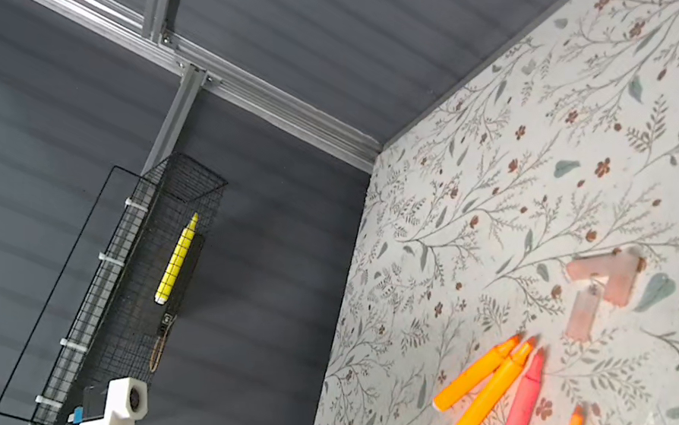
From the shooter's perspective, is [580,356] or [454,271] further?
[454,271]

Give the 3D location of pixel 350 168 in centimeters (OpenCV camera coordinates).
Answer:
(1.8, -8.3, 101.6)

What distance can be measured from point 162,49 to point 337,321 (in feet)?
1.77

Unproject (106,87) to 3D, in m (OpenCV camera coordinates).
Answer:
(-0.397, -0.198, 0.849)

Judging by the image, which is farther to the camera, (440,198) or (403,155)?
(403,155)

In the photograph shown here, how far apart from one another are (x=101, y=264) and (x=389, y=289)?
0.43 m

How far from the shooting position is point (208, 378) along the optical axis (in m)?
0.79

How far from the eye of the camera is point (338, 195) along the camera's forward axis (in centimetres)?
98.6

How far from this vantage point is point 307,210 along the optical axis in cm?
94.8

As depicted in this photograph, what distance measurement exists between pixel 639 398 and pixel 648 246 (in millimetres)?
104

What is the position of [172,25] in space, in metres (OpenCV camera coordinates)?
(-0.293, -0.306, 0.878)

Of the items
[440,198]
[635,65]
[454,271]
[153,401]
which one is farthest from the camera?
[153,401]

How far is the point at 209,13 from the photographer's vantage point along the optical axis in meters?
0.83

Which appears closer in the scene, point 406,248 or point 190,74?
point 406,248

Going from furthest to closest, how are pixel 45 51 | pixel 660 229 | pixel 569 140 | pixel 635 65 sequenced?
pixel 45 51 → pixel 569 140 → pixel 635 65 → pixel 660 229

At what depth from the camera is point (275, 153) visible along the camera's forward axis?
0.96 meters

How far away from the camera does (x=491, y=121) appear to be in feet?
2.16

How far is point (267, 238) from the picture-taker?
0.90 metres

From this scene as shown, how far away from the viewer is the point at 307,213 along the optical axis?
0.95m

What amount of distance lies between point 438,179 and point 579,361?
0.36 meters

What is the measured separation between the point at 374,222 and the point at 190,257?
0.33 meters

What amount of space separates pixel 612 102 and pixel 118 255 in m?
0.67

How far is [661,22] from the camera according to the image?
460mm
